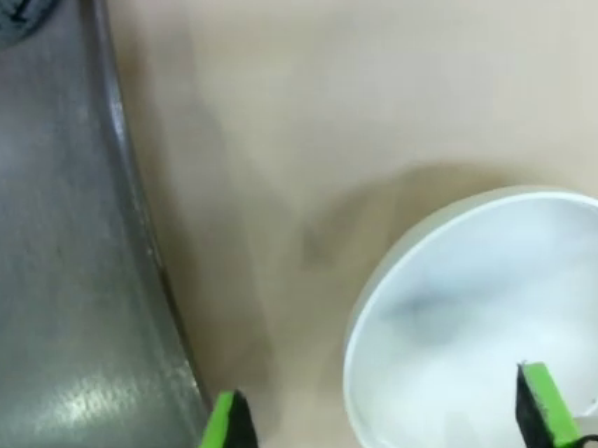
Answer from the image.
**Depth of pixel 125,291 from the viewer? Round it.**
It's 0.18 metres away.

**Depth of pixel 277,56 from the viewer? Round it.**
It's 0.16 metres away.

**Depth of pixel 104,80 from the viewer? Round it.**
It's 0.15 metres away.

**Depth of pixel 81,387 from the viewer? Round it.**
It's 0.19 metres away.

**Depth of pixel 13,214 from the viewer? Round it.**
It's 0.16 metres away.

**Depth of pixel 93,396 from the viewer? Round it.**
It's 0.19 metres away.

